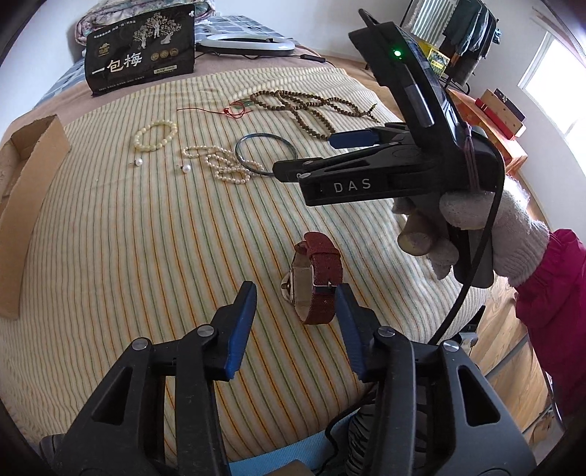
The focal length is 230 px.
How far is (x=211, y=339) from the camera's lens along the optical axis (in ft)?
0.236

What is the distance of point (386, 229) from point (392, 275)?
0.169 feet

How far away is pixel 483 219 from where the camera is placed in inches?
3.65

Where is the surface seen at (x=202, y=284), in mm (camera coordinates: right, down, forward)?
(-69, 41, 159)

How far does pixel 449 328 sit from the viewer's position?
0.185 m

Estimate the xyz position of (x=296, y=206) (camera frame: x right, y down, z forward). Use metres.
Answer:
(0.003, -0.023, 0.214)

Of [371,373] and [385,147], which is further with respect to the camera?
[385,147]

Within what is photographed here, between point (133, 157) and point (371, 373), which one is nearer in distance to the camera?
point (371, 373)

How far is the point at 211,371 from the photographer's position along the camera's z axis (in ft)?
0.205

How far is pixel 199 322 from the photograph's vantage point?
0.144 metres

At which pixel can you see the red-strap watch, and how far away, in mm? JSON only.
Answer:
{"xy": [315, 278], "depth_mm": 128}

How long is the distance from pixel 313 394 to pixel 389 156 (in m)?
0.168

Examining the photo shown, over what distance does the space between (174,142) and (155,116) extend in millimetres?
81

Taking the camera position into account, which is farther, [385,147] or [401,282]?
[401,282]

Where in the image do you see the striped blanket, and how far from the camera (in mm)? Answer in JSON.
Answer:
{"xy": [147, 238], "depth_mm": 163}

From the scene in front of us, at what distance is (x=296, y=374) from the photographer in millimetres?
138

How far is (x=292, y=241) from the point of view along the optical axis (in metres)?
0.193

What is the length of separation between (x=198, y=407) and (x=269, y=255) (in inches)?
5.62

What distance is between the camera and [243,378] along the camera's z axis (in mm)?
130
